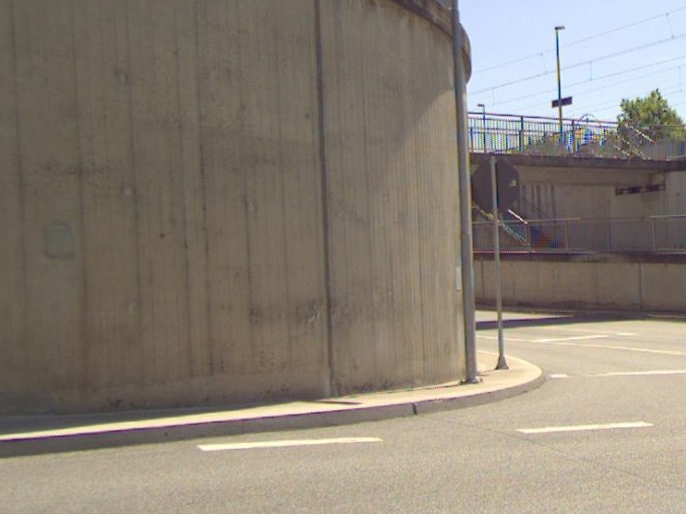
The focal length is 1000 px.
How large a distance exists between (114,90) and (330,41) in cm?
289

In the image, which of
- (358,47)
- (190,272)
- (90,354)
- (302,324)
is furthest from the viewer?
(358,47)

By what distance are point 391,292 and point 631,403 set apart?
10.6ft

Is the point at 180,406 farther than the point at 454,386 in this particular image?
No

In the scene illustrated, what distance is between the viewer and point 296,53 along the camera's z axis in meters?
11.2

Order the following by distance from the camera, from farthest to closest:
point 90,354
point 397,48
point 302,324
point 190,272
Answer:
1. point 397,48
2. point 302,324
3. point 190,272
4. point 90,354

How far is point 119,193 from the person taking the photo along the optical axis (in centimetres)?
969

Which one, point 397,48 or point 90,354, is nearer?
point 90,354

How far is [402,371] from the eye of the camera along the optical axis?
41.5 feet

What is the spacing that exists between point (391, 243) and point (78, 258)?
4291 mm

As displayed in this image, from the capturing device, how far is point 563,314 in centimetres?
3772

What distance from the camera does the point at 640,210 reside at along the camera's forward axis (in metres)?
38.4

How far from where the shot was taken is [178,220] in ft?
32.9

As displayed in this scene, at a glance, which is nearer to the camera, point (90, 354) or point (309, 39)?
point (90, 354)

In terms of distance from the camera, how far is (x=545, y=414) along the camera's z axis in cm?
1090

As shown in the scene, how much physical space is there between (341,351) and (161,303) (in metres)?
2.45

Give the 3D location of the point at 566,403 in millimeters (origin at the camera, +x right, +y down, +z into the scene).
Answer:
(2745, 1744, 12045)

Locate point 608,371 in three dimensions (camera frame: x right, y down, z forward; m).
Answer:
(4.68, 1.95, 17.21)

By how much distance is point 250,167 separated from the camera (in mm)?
10659

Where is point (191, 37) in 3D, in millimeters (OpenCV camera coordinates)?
(-1419, -2059, 10215)

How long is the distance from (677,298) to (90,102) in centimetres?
2856

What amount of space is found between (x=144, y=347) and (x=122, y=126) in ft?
6.44

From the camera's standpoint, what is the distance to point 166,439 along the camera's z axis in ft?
28.4
